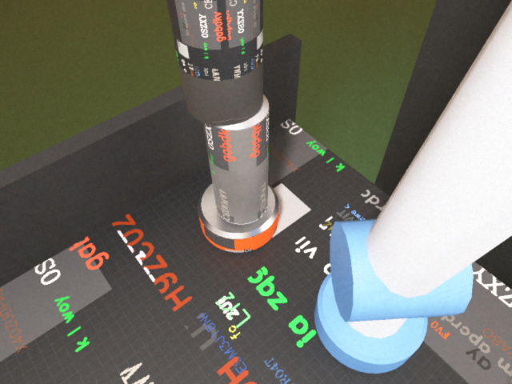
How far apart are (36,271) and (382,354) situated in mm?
341

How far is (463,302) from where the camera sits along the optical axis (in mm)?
266

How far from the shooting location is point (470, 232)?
17.1cm

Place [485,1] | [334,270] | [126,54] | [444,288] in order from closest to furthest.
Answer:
[444,288] < [334,270] < [485,1] < [126,54]

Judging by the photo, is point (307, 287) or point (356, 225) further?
point (307, 287)

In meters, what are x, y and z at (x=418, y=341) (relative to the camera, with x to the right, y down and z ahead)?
(0.132, 0.122, 0.332)

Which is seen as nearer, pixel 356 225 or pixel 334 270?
pixel 356 225

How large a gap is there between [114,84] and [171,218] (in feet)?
5.019

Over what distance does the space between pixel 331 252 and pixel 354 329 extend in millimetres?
72

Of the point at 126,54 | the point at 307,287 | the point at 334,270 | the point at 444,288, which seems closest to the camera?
the point at 444,288

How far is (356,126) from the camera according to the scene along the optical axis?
5.257 ft

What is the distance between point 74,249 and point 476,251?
0.383m

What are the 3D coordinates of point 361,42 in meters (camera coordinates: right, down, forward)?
(0.511, -0.725, 1.970)

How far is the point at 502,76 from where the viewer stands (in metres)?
0.118

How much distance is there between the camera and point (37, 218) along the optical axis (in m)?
0.380

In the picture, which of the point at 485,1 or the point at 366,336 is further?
the point at 485,1

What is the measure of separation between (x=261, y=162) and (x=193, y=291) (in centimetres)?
15.0

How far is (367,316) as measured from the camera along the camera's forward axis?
271 millimetres

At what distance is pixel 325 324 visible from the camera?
0.342m

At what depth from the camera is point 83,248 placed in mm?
430

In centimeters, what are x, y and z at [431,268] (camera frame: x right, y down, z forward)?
(9.2, 4.0, 21.3)

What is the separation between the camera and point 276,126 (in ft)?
1.776

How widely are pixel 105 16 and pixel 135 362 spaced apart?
7.271 ft
